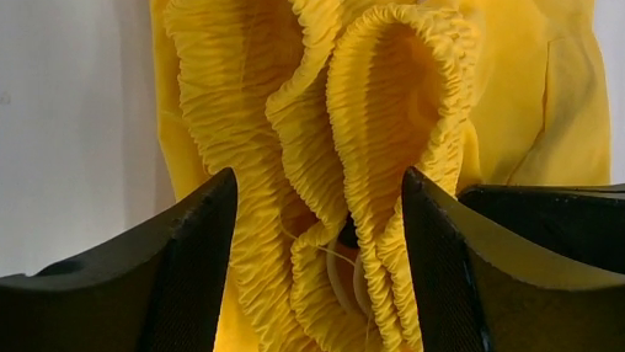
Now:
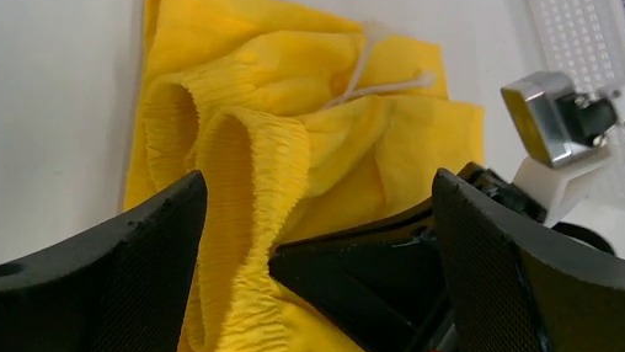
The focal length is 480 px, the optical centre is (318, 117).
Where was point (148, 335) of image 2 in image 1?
on the gripper
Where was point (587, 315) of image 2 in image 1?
on the gripper
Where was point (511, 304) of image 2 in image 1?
on the gripper
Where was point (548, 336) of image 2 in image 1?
on the gripper
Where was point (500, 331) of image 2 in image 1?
on the gripper
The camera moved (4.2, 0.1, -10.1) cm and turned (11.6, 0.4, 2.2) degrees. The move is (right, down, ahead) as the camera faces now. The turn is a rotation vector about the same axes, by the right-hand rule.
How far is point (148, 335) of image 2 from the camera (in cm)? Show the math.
Match in image 1: it moves with the camera, so can't triangulate
Depth by eye ≈ 10.0 cm
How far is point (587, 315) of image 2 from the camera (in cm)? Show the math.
Match in image 1: it moves with the camera, so can't triangulate
Depth by eye ≈ 6.2 cm
